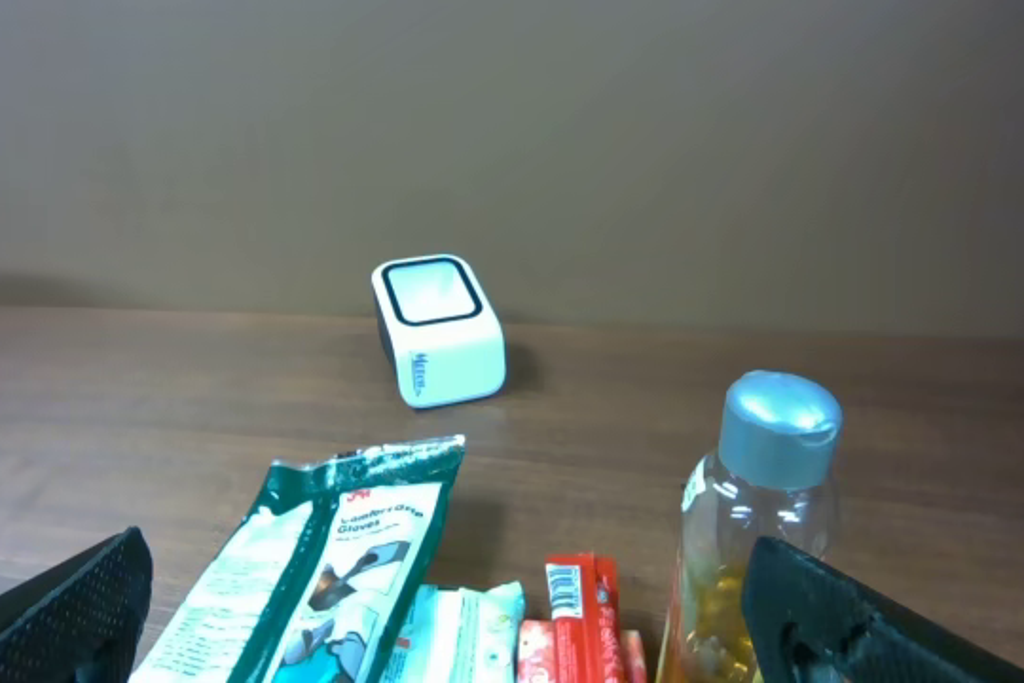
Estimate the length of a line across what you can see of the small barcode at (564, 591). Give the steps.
Physical size ≈ 2.3 cm
Opposite edges: (562, 566), (567, 615)
Size in pixels = √((567 − 562)² + (615 − 566)²) = 49 px
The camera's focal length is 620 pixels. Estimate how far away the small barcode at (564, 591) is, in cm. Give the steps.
Depth = focal length × physical size ÷ size in pixels = 620 × 2.3 ÷ 49 = 29.1 cm
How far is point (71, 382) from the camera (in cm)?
56.1
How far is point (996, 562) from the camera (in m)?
0.32
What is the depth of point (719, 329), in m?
0.59
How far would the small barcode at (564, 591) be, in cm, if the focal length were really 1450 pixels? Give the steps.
Depth = focal length × physical size ÷ size in pixels = 1450 × 2.3 ÷ 49 = 68.1 cm
